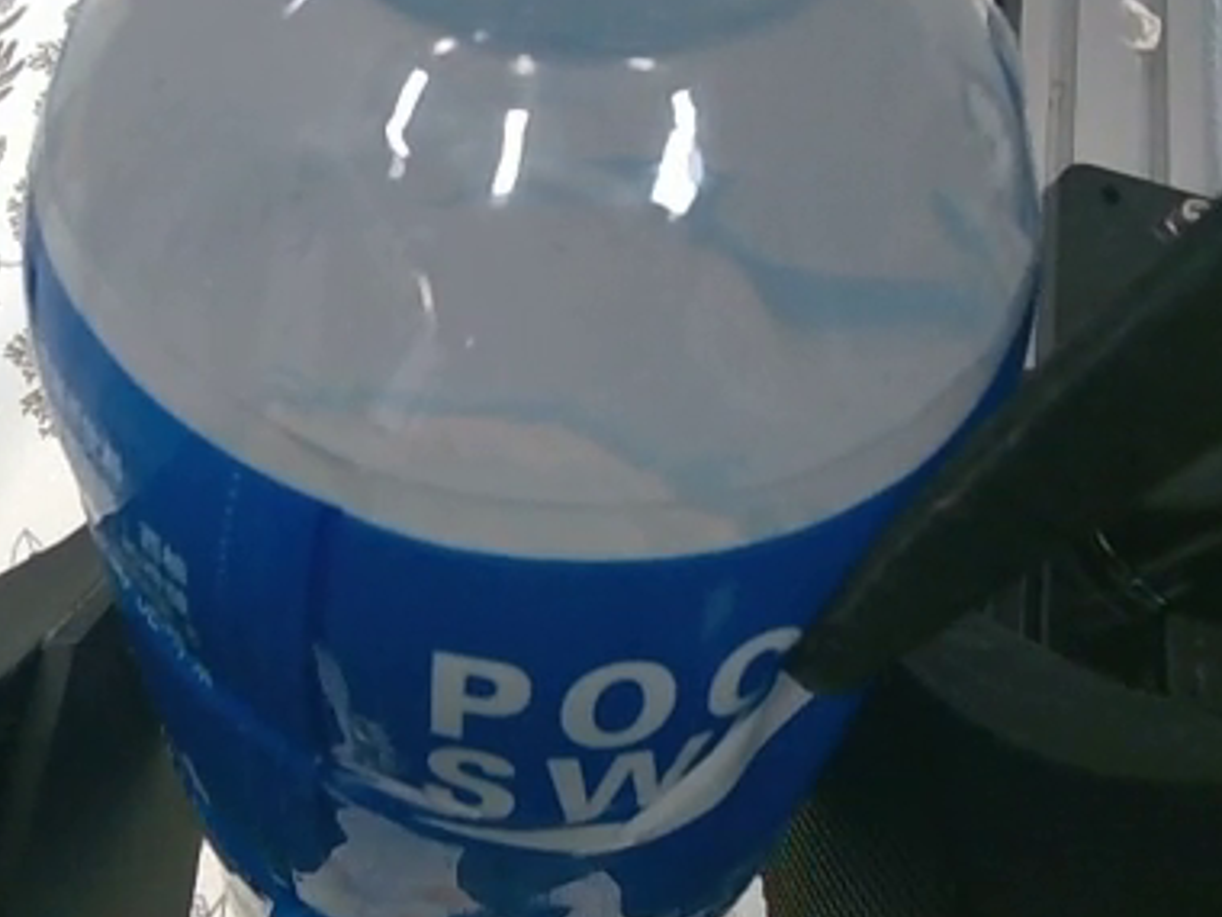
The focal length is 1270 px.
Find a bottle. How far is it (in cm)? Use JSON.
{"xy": [532, 226], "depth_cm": 5.7}
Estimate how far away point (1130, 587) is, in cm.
29.9
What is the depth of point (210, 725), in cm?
7.5
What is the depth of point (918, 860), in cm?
7.3
